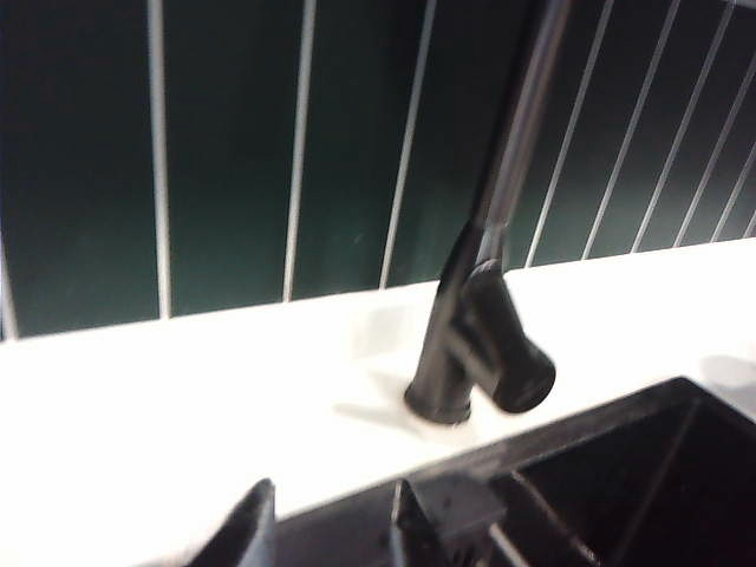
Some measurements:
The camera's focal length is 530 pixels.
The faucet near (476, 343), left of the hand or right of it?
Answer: Right
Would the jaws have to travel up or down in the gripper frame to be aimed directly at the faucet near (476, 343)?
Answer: Down
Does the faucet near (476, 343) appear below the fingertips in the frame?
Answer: No
